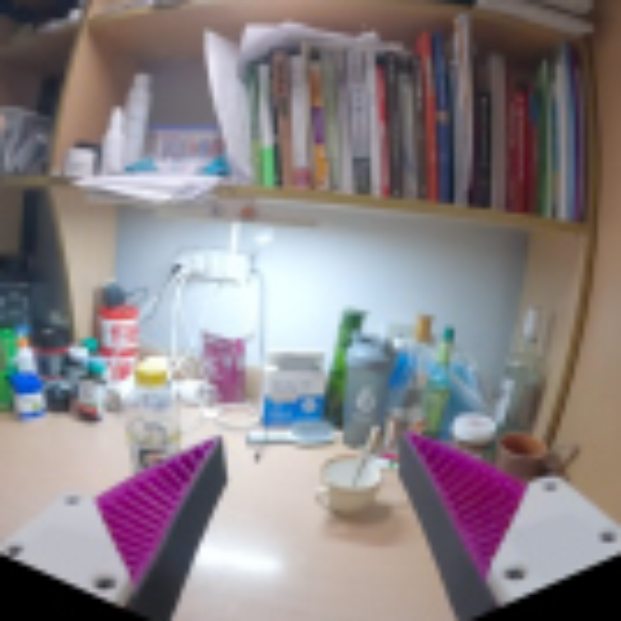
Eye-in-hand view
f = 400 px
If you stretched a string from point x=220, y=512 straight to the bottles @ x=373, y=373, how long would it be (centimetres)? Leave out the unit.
36.9
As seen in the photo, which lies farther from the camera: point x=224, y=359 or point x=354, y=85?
point x=224, y=359
